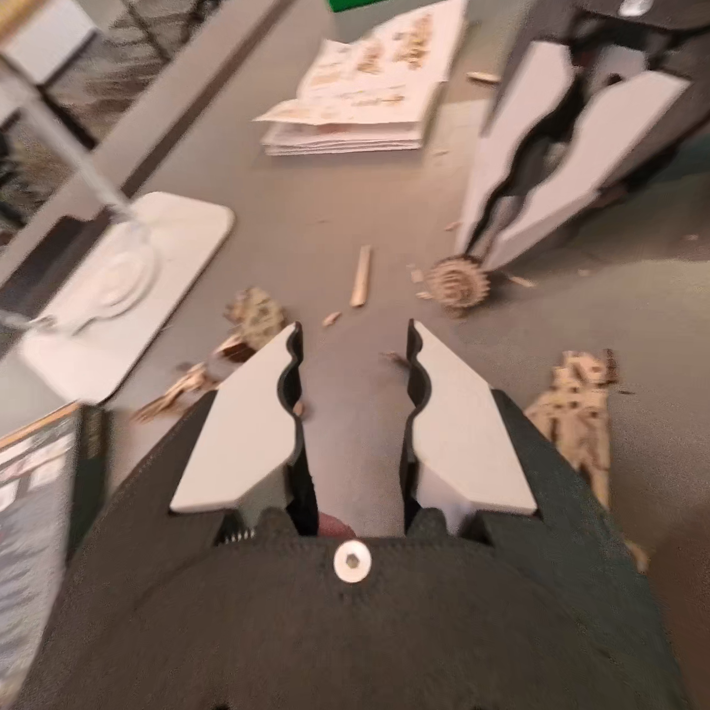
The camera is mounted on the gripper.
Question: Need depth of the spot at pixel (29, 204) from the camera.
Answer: 207.7 centimeters

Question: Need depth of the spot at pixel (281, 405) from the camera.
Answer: 8.6 centimeters

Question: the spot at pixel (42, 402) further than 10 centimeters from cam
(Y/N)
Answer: Y

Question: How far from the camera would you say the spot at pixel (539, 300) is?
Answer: 18.2 centimeters

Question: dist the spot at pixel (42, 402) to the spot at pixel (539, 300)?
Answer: 42.0 centimeters

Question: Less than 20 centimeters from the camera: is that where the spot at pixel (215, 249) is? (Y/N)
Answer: N

